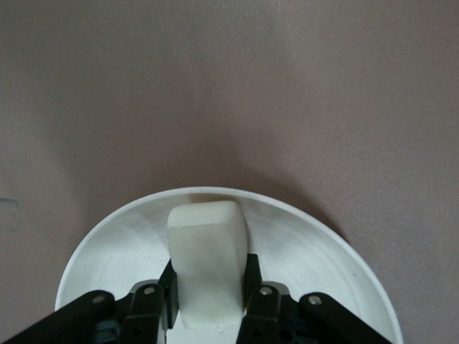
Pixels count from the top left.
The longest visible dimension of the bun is 0.06 metres.
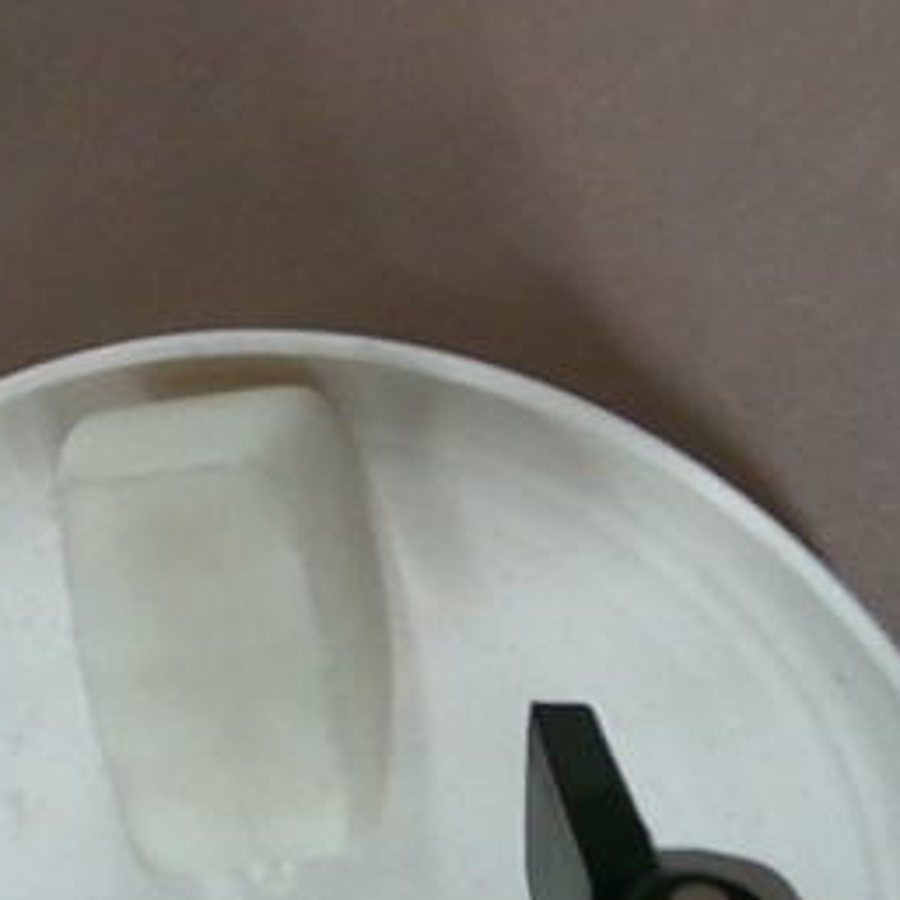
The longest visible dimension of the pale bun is 0.06 metres.
